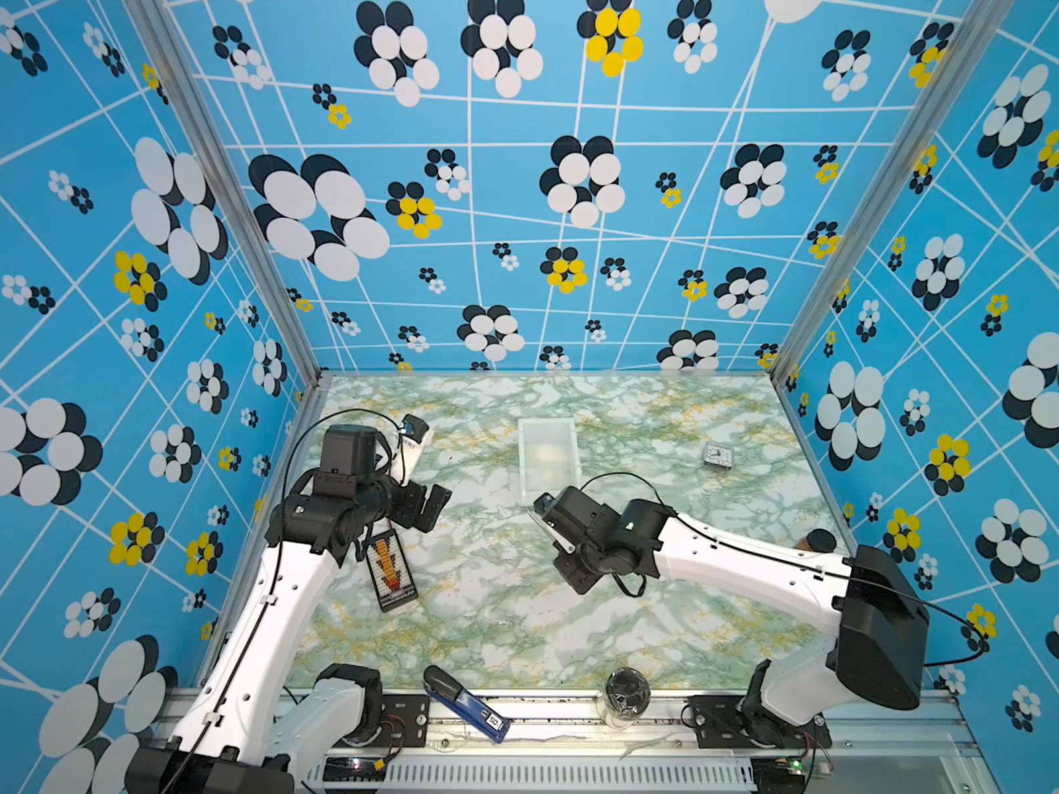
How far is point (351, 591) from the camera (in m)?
0.887
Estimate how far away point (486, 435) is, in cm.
110.9
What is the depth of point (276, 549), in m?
0.483
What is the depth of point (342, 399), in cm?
117.5
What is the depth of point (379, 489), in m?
0.627
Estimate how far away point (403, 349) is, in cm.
121.9
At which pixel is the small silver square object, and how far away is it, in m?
(718, 454), 1.042 m
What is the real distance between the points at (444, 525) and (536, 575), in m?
0.206
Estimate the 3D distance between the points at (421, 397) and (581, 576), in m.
0.633
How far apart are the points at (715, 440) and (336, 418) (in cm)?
87.1
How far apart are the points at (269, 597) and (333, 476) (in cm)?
14.6
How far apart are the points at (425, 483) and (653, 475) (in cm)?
48.6
